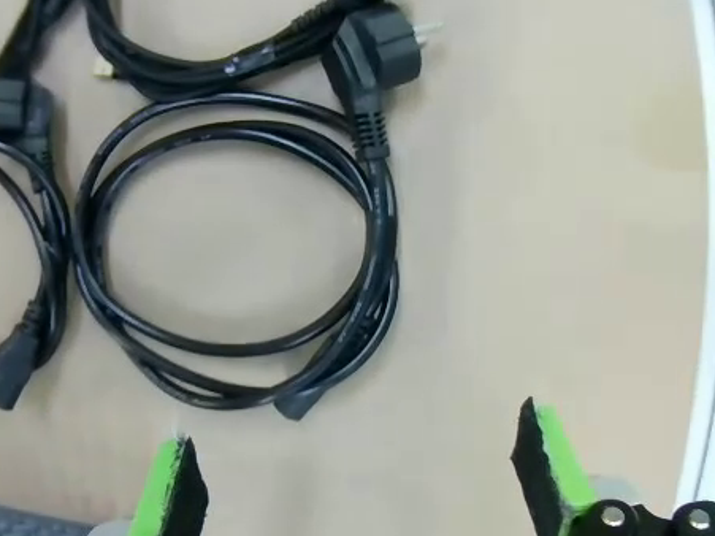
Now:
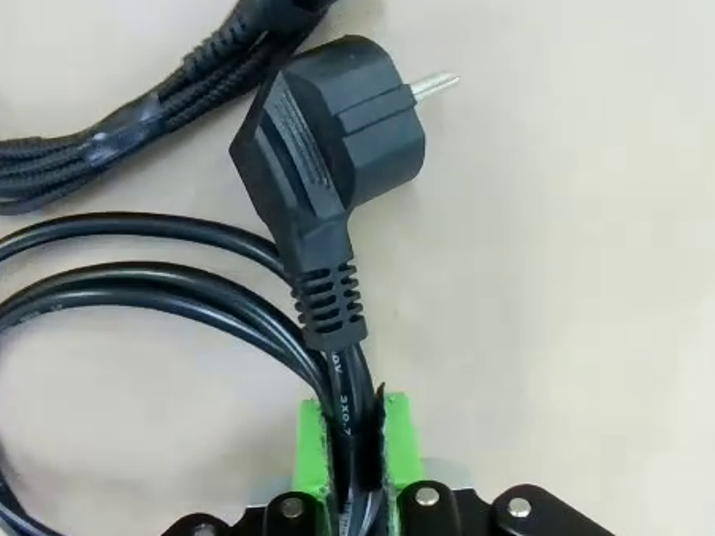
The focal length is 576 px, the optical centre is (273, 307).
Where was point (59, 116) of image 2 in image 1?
[211, 50]
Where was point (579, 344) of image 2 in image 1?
[536, 248]
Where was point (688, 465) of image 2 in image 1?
[640, 385]
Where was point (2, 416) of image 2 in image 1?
[115, 252]
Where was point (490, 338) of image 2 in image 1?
[469, 230]
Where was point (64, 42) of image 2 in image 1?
[222, 9]
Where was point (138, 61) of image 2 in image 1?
[265, 26]
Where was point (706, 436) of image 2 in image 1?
[654, 359]
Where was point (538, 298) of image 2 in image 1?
[504, 206]
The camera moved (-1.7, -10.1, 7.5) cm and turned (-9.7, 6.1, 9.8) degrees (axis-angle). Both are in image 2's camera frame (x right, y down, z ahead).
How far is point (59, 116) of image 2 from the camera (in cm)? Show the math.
Match in image 1: (211, 50)
Lens distortion: too large to triangulate
Estimated depth: about 15.9 cm
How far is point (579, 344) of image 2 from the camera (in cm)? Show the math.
Match in image 1: (536, 248)
Lens distortion: too large to triangulate
Estimated depth: about 17.6 cm
